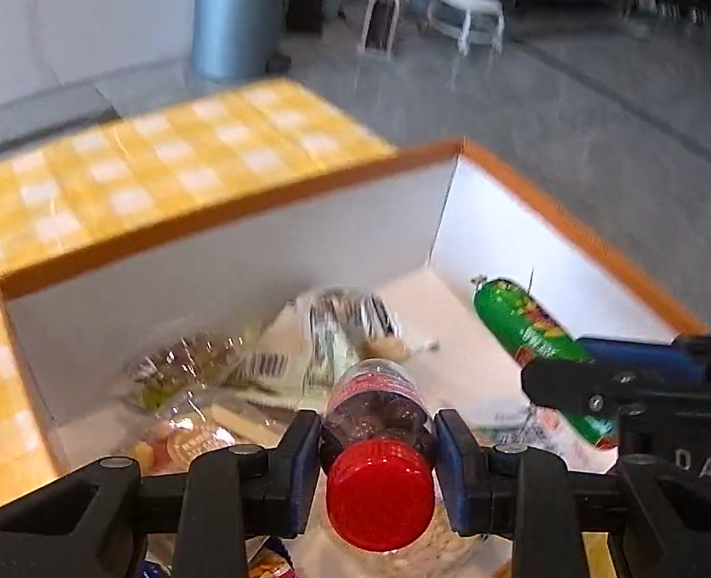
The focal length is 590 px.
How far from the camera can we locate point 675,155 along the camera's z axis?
166.8cm

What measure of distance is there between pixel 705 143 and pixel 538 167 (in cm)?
91.6

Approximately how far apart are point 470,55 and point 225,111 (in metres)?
1.57

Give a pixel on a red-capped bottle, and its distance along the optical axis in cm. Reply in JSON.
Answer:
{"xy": [379, 437], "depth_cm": 12.9}

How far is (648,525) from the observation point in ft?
0.24

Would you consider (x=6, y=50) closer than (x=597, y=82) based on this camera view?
Yes

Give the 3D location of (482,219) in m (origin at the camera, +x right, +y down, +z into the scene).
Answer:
(0.082, -0.045, 0.374)

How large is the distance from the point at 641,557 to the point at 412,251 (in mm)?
338

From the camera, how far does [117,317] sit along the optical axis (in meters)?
0.27

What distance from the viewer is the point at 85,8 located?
49.37 inches

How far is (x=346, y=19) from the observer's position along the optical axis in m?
1.96

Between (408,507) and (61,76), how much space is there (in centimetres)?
155.6

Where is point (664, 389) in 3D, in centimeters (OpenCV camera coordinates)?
(7.9, 2.6, 13.4)

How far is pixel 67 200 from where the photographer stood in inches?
16.93

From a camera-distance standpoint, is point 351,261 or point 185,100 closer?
point 351,261

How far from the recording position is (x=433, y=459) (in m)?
0.13

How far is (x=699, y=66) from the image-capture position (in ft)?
8.54

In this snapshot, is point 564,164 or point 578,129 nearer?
point 564,164
